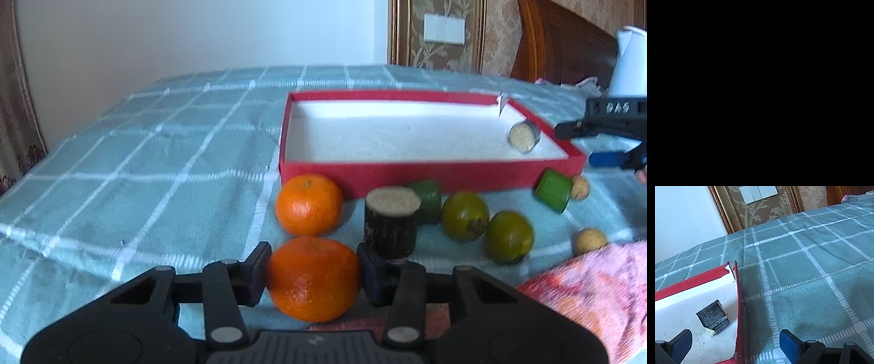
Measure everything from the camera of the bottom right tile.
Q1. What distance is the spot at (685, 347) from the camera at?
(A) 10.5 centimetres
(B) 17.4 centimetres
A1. (A) 10.5 centimetres

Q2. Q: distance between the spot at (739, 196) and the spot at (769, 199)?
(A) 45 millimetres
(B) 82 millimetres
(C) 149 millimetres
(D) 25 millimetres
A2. (C) 149 millimetres

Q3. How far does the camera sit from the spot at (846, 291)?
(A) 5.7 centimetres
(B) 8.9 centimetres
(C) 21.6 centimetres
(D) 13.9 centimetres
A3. (C) 21.6 centimetres

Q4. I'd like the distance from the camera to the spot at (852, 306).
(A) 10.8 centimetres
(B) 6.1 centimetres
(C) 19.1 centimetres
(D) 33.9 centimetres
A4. (C) 19.1 centimetres

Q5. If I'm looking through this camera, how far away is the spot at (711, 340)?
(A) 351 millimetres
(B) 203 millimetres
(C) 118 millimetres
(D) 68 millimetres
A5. (B) 203 millimetres

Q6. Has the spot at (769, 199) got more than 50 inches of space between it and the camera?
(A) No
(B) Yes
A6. (A) No

